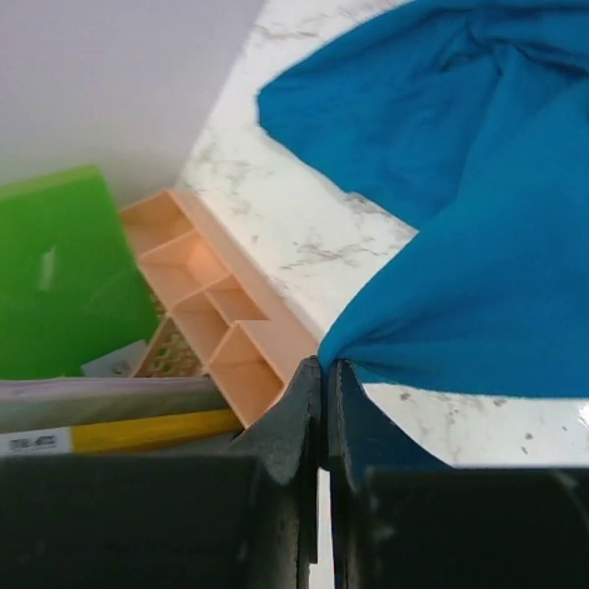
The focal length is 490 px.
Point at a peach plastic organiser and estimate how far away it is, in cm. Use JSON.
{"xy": [245, 337], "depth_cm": 47.6}
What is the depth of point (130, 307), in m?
0.546
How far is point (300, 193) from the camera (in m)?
0.526
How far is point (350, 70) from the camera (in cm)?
48.3
